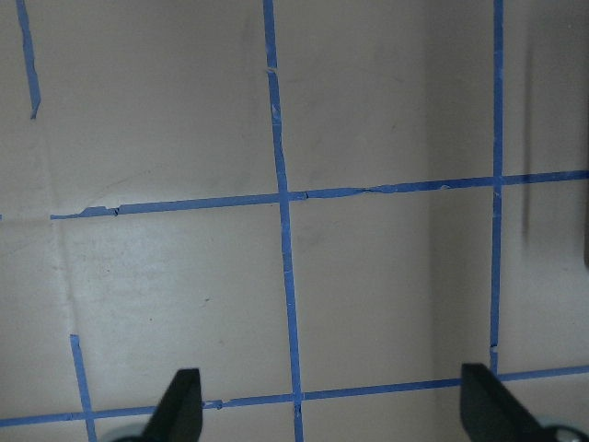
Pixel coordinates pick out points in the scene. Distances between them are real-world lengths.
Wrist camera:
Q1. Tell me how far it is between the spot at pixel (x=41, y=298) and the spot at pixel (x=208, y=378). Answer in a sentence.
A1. I get 205 millimeters.

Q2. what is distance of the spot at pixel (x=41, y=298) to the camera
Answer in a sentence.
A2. I'd say 472 millimeters.

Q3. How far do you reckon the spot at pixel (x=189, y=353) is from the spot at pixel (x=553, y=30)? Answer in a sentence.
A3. They're about 529 millimeters apart.

